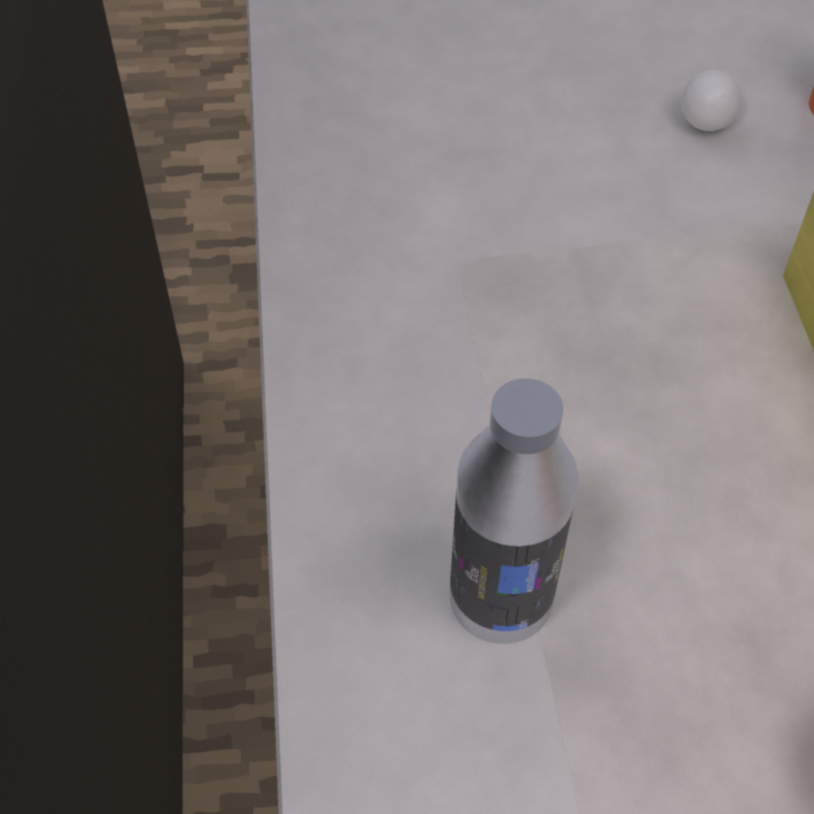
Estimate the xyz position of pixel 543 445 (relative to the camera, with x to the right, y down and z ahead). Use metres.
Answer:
(0.057, 0.016, 0.541)

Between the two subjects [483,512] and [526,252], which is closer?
[483,512]

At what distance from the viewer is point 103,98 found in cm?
113.6

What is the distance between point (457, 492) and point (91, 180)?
0.57 metres

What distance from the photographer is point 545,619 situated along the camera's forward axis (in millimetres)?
667

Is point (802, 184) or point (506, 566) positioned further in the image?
point (802, 184)

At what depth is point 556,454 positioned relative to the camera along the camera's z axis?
0.56 metres

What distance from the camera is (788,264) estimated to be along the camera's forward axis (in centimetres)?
80.0

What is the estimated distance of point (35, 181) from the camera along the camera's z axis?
0.83m

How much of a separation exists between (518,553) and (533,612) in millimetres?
68

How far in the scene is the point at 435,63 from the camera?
0.93 meters

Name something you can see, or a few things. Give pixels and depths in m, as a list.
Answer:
- bottle (512, 515): 0.566 m

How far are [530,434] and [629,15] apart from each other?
0.53 m

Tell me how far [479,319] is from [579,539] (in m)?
0.16

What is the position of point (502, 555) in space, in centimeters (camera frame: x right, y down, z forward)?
(4.3, 6.8, 59.1)

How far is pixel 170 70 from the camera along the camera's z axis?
1926 millimetres

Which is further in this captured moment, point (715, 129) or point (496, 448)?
point (715, 129)

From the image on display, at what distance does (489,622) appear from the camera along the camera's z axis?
648 mm
